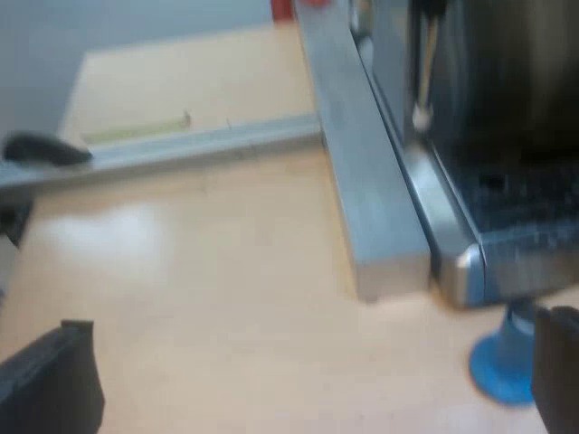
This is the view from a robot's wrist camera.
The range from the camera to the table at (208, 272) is 17.4 inches.
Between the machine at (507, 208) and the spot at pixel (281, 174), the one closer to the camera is the machine at (507, 208).
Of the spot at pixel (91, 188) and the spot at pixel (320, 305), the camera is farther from the spot at pixel (91, 188).
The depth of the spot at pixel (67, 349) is 4.1 inches.
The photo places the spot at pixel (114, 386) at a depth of 15.0 inches.
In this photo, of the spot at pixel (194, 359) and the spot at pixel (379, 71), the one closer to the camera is the spot at pixel (194, 359).
